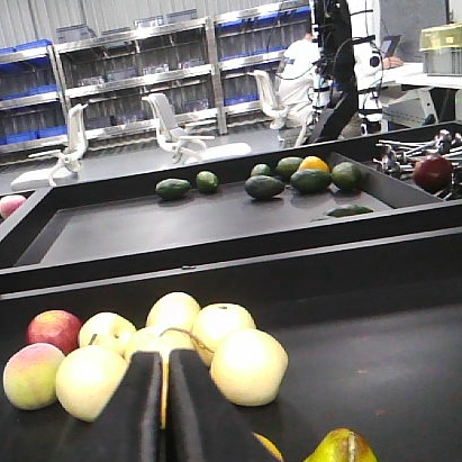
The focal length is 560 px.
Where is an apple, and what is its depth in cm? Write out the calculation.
Location: (32, 368)
Edge pixels: (25, 410), (37, 343)
Apparent size = sqrt((37 - 25)**2 + (410 - 343)**2) = 68 px
Real size ~ 7.9 cm
Depth = focal length * real size / apparent size = 560 * 7.9 / 68 = 65.1 cm
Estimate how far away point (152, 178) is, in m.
1.621
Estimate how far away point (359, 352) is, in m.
0.666
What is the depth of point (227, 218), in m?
1.278
